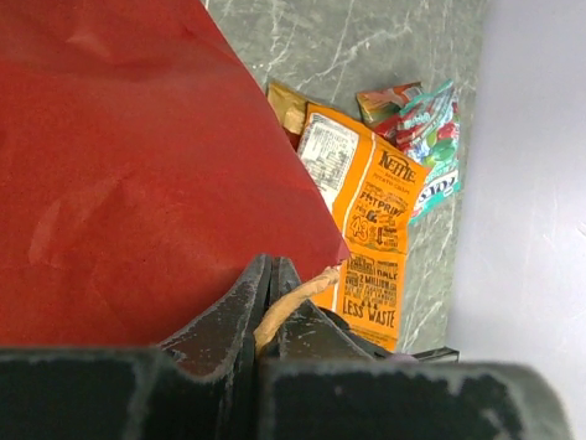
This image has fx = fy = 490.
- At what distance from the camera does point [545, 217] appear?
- In this image, the depth of point [545, 217] is roughly 84 cm.
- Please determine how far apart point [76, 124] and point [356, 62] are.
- A straight line from point [76, 124] to point [356, 62] would be 53 cm long.
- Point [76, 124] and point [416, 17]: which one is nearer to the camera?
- Weighing point [76, 124] against point [416, 17] for camera distance, the nearer is point [76, 124].
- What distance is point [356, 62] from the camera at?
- The z-distance from the camera to point [356, 62] is 64 cm.
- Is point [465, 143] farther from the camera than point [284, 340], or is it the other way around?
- From the camera's viewpoint, the farther of point [465, 143] and point [284, 340] is point [465, 143].
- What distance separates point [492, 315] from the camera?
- Seen from the camera, point [492, 315] lies at a depth of 90 cm.
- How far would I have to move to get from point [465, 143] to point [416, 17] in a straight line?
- Between point [465, 143] and point [416, 17], the distance is 26 cm.
